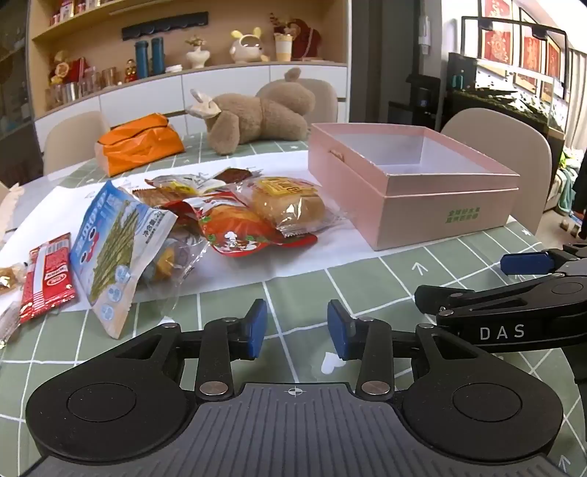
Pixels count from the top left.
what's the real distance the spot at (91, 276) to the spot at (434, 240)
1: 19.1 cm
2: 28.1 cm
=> 2: 28.1 cm
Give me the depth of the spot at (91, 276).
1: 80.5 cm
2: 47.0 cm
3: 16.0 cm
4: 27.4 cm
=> 3: 16.0 cm
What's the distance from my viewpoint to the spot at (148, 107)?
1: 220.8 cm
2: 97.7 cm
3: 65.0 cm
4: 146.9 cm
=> 2: 97.7 cm
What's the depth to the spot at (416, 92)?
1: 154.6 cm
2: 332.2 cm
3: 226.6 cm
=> 1: 154.6 cm
